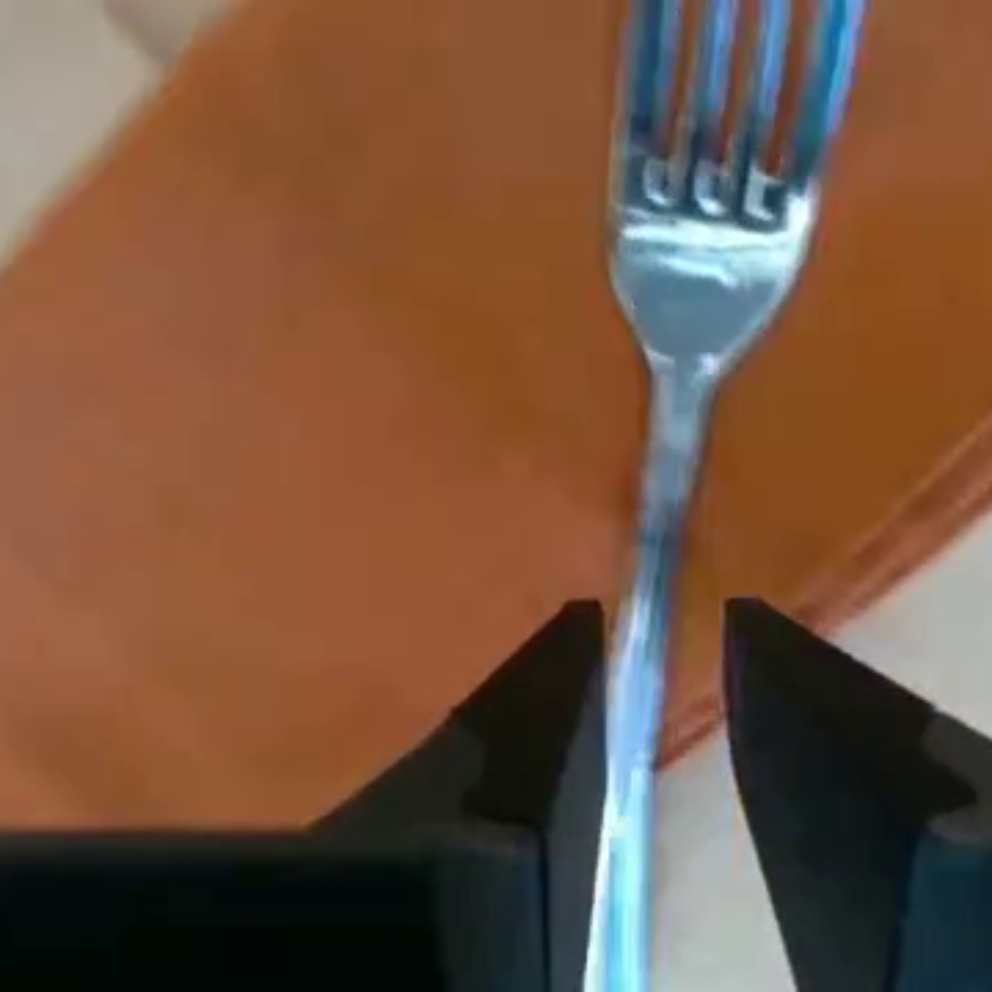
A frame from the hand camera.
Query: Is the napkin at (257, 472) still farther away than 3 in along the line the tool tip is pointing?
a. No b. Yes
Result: a. No
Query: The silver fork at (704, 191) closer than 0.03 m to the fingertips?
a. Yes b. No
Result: b. No
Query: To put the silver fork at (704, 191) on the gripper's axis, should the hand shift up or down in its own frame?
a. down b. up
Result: b. up
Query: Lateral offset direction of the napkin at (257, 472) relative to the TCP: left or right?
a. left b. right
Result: a. left
